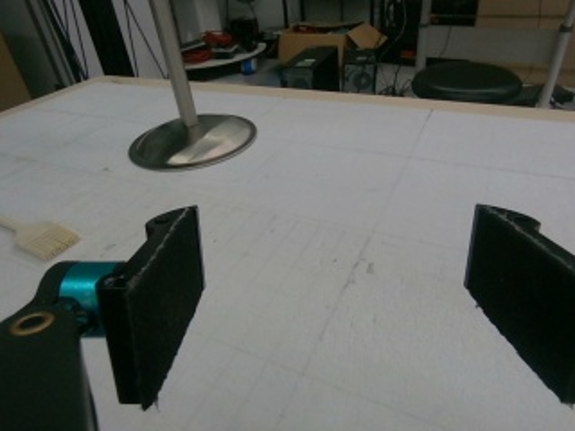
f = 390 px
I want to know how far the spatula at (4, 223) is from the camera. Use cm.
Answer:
Estimated at 34.7 centimeters.
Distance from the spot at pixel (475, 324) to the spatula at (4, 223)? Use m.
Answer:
About 0.382 meters, straight-line.
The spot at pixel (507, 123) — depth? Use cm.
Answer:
It's about 42.3 centimeters away.
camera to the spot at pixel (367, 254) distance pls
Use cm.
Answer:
The spot at pixel (367, 254) sits about 27.2 centimeters away.
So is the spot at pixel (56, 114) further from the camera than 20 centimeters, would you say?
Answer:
Yes.
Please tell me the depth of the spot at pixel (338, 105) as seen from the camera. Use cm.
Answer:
Its depth is about 51.1 centimeters.
